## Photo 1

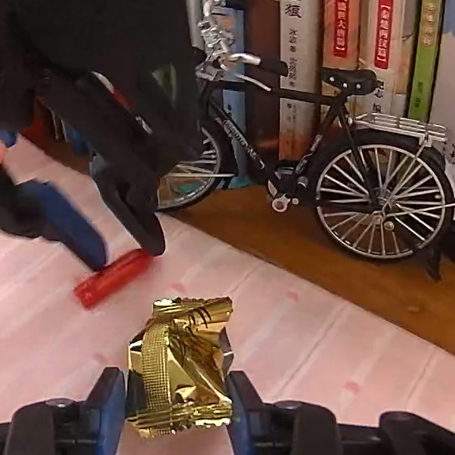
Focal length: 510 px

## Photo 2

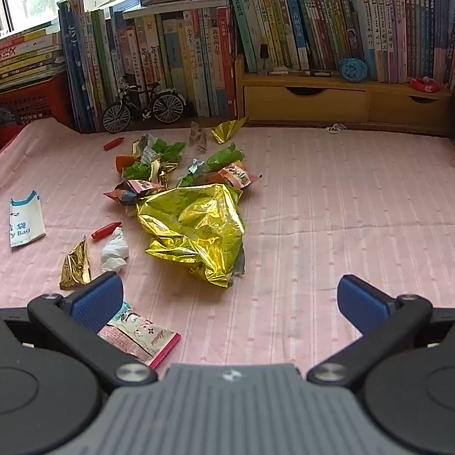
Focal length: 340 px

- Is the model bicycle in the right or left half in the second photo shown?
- left
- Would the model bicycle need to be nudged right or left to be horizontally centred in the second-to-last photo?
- left
